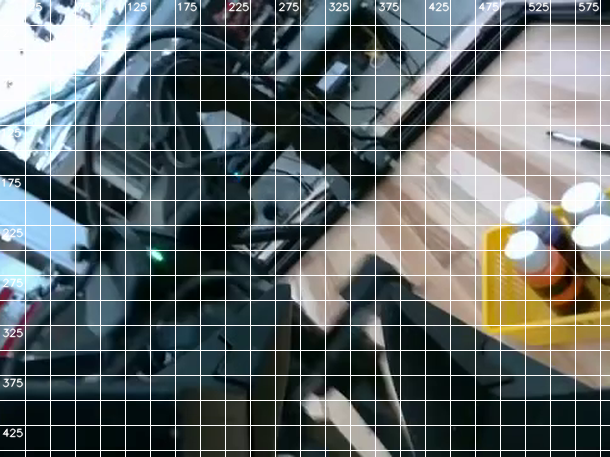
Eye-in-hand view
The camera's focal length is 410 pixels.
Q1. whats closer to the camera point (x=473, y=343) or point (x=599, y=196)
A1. point (x=473, y=343)

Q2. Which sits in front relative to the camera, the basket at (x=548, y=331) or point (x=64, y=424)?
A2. point (x=64, y=424)

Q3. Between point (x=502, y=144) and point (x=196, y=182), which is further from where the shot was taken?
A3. point (x=502, y=144)

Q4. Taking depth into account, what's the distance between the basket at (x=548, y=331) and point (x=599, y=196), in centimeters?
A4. 11.3

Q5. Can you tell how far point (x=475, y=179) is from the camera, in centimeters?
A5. 55.5

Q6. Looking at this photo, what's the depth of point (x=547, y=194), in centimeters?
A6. 45.5

